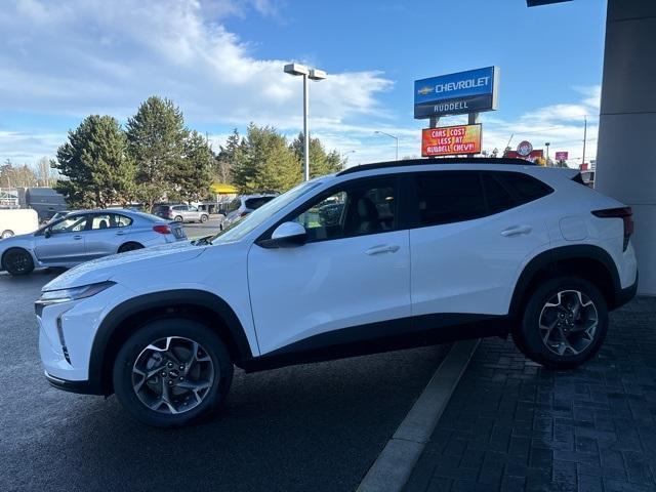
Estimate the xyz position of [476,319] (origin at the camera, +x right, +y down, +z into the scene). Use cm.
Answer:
(119, 59, 396)

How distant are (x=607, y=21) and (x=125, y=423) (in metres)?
7.44

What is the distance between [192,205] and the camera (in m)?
47.5

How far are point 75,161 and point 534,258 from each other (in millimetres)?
48318

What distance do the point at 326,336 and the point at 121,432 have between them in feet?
5.33

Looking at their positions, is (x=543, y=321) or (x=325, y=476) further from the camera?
(x=543, y=321)

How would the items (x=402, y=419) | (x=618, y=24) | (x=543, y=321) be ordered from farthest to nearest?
(x=618, y=24)
(x=543, y=321)
(x=402, y=419)

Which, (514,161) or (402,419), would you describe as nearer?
(402,419)

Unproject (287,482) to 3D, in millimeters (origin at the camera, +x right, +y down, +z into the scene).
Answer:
(-236, 1376, 2865)

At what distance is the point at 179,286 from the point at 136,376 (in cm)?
71

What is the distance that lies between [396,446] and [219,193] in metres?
69.2

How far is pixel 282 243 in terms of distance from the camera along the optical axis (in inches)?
138

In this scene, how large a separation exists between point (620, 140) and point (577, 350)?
12.3ft

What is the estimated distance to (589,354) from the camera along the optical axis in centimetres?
431

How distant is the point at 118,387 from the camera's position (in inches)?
135

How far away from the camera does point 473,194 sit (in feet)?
13.4

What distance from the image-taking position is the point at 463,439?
3193 mm

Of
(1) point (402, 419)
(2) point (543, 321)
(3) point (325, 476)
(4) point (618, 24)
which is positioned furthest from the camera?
(4) point (618, 24)

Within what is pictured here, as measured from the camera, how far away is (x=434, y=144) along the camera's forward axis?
30.7 meters

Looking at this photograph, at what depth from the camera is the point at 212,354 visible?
351cm

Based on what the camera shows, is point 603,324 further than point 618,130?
No

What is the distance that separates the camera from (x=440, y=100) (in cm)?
3072

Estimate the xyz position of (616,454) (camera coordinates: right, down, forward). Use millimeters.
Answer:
(1718, 1242, 2928)
